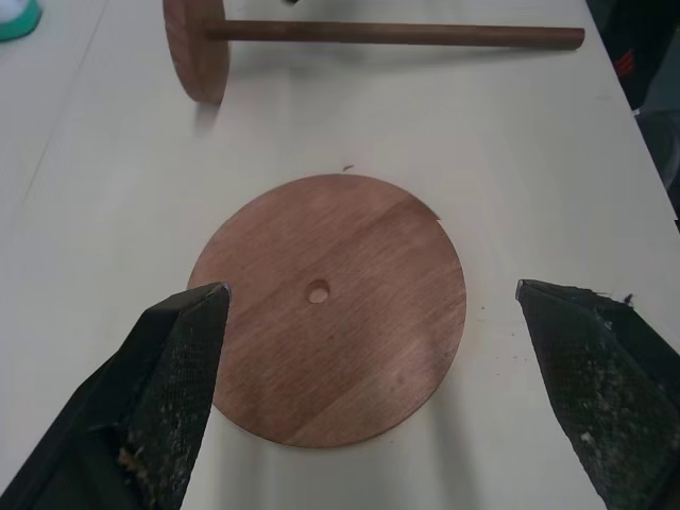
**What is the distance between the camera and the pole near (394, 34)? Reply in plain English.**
From where the picture was taken, the pole near (394, 34) is about 0.257 m away.

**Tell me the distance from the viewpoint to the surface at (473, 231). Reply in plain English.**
From the viewpoint of this photo, the surface at (473, 231) is 0.218 m away.

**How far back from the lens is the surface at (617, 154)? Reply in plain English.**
Along the camera's viewing axis, the surface at (617, 154) is 0.225 m out.

